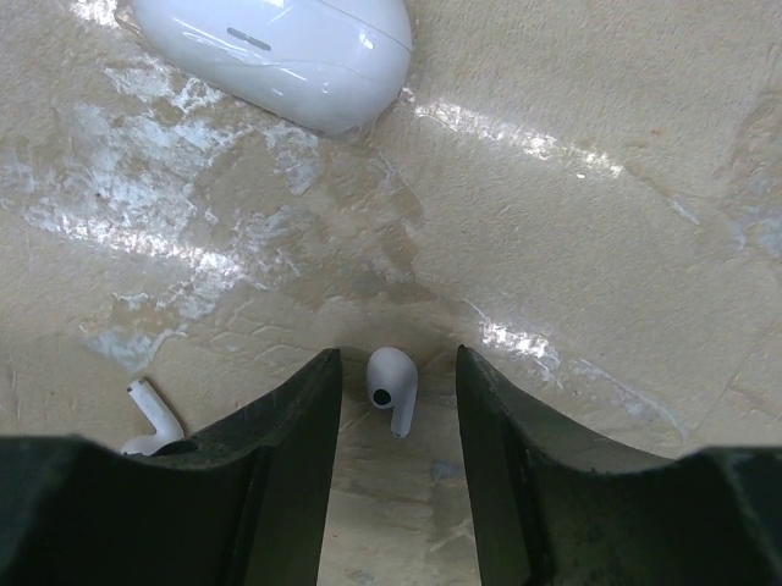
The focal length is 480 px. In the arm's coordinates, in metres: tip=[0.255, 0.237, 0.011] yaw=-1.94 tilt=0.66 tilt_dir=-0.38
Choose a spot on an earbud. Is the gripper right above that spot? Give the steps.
Earbud: at (391, 383)
Spot straight below the gripper: (396, 358)
Offset right in the picture ≈ -0.001 m
Offset up in the picture ≈ -0.005 m
Picture right, in the arm's axes = (cos(yaw), sin(yaw)) = (cos(-1.94), sin(-1.94)) = (-0.361, -0.933)
Picture up, in the arm's axes = (-sin(yaw), cos(yaw)) = (0.933, -0.361)
Move = offset right · picture right + offset up · picture up = -0.001 · (-0.361, -0.933) + (-0.005) · (0.933, -0.361) = (-0.004, 0.003) m
Target = tip + move = (0.255, 0.237) + (-0.004, 0.003) = (0.251, 0.240) m
Distance to move = √((-0.004)² + 0.003²) = 0.005 m
Lined up (within 0.02 m)? 0.005 < 0.02, so yes
